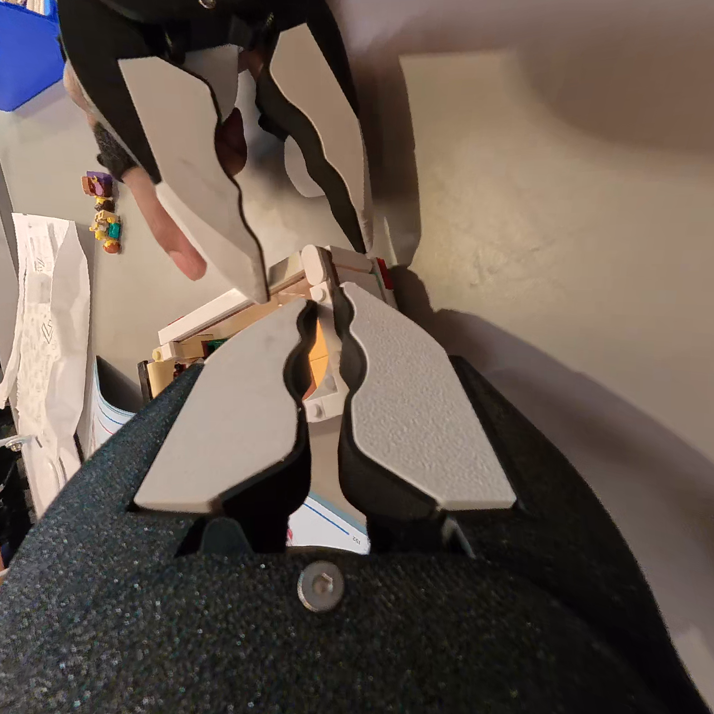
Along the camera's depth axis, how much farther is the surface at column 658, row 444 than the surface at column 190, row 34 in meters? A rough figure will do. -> 0.03
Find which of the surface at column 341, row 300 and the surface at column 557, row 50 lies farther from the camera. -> surface at column 557, row 50
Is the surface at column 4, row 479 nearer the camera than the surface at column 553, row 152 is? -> no
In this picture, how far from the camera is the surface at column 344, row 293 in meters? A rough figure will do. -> 0.12
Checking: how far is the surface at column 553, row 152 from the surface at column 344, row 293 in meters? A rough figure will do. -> 0.11
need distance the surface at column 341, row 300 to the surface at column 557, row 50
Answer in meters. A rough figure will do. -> 0.14
